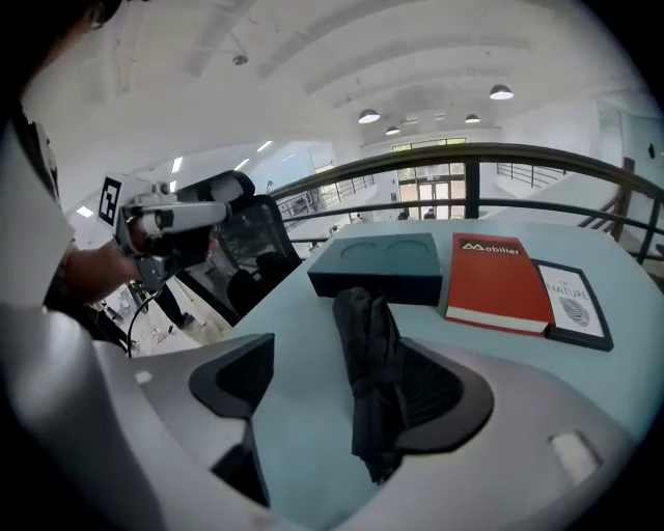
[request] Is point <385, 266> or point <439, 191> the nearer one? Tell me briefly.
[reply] Point <385, 266>, by the look of it.
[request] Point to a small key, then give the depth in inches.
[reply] I'd need a view that shows the small key, and this one doesn't.
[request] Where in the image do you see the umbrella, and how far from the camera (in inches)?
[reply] <368, 363>, 4.8 inches
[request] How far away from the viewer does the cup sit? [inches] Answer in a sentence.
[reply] This photo doesn't show any cup.
